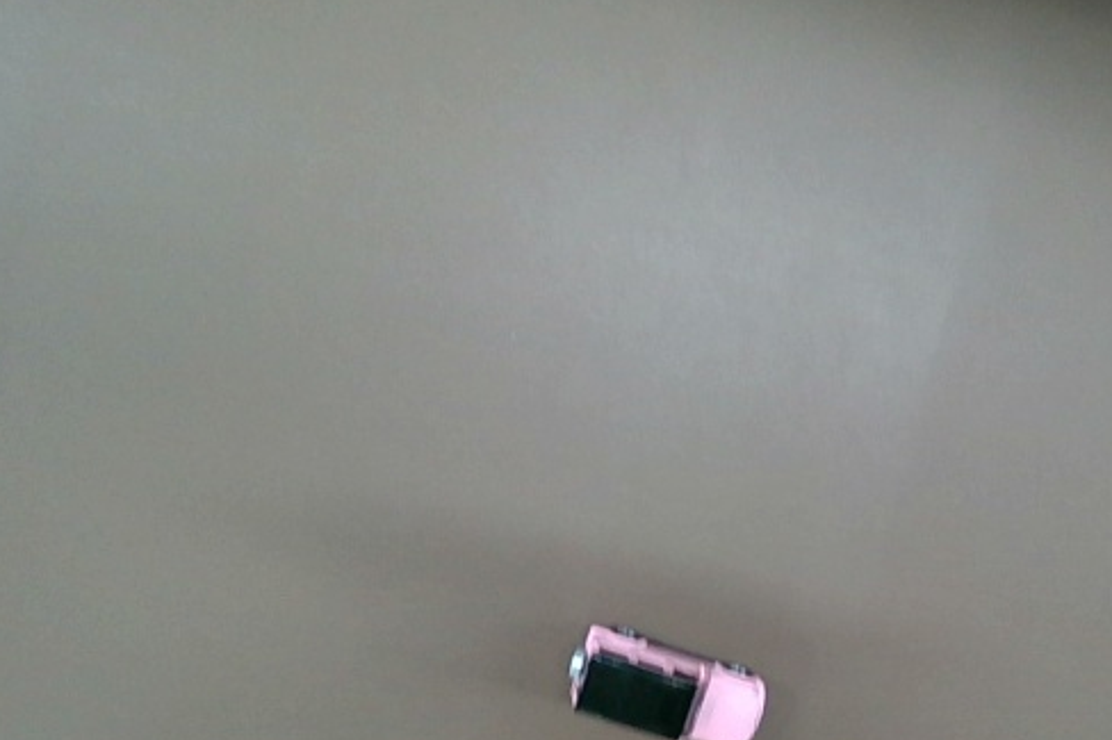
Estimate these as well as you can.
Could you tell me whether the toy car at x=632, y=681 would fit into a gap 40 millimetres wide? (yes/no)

No

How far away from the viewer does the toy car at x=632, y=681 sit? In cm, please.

It's 55.6 centimetres away.

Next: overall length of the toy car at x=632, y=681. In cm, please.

About 13.1 centimetres, I think.

